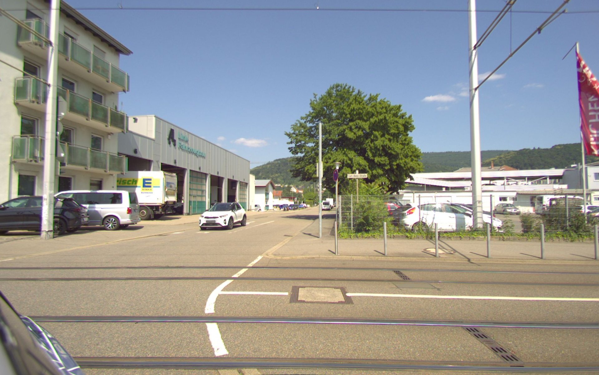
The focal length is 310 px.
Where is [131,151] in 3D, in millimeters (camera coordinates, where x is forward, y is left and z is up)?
(23758, 12476, 2614)

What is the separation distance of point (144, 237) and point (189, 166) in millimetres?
19780

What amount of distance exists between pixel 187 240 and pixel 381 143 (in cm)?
1797

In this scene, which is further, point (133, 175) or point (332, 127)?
point (332, 127)

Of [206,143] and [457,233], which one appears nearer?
[457,233]

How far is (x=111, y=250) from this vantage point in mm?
10142

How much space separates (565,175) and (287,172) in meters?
67.2

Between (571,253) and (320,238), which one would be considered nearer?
(571,253)

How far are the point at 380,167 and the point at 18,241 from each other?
25.1m

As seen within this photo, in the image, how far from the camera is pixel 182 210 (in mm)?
35003

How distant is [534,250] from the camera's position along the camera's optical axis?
940 centimetres

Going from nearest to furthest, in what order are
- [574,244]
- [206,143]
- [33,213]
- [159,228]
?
1. [574,244]
2. [33,213]
3. [159,228]
4. [206,143]

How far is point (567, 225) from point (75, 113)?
76.3ft

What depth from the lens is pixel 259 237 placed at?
14074 millimetres

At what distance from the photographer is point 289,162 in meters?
30.4

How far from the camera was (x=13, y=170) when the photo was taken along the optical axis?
48.7ft

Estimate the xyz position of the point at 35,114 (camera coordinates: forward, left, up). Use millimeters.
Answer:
(15949, 13286, 3561)

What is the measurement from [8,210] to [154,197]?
36.8 feet

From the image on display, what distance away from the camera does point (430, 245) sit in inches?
404

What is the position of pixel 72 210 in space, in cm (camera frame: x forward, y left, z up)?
(1281, 914, -97)

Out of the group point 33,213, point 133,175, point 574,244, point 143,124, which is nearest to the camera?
point 574,244

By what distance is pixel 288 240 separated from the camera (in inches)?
513

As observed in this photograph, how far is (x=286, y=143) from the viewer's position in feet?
98.7
